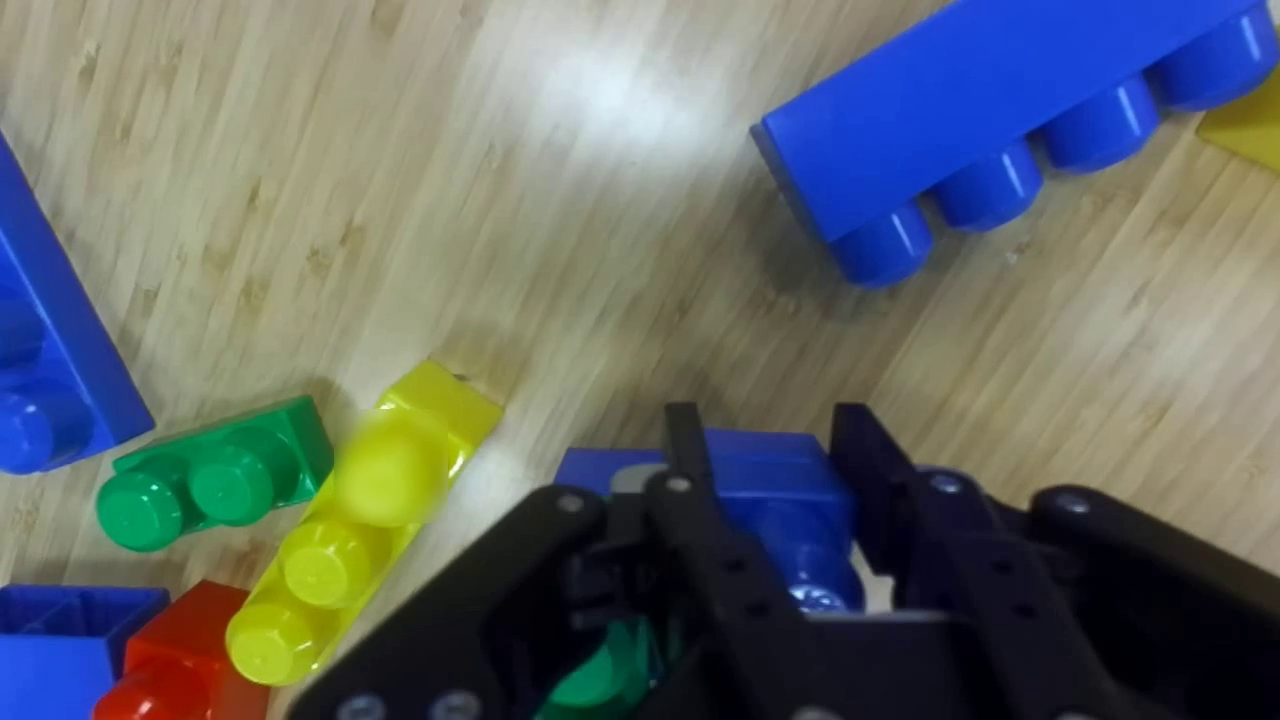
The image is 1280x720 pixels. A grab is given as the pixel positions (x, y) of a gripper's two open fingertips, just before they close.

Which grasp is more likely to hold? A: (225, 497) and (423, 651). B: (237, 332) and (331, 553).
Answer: A

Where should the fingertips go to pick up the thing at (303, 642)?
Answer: [[295, 466], [442, 560]]

